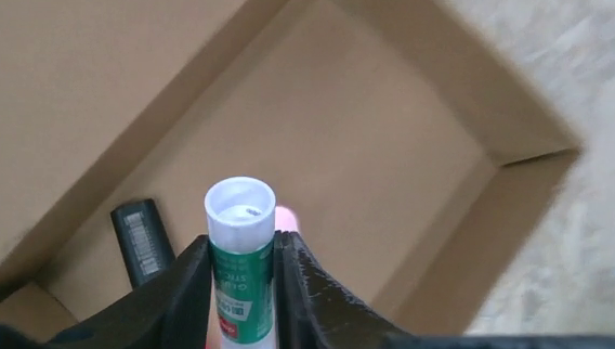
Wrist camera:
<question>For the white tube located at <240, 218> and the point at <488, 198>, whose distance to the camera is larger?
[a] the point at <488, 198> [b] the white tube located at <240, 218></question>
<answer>[a]</answer>
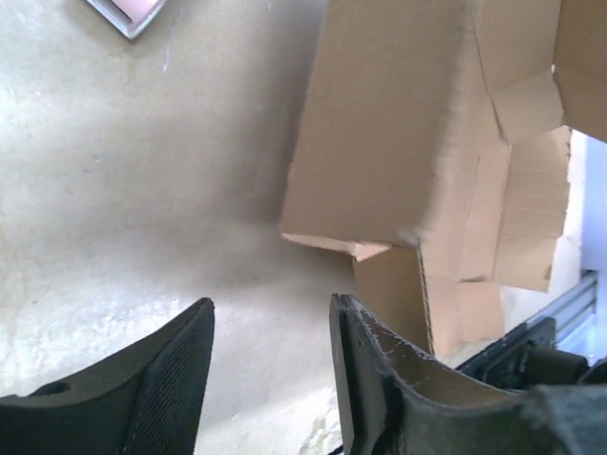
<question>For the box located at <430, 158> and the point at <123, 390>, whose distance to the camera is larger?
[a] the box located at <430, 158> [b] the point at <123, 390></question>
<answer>[a]</answer>
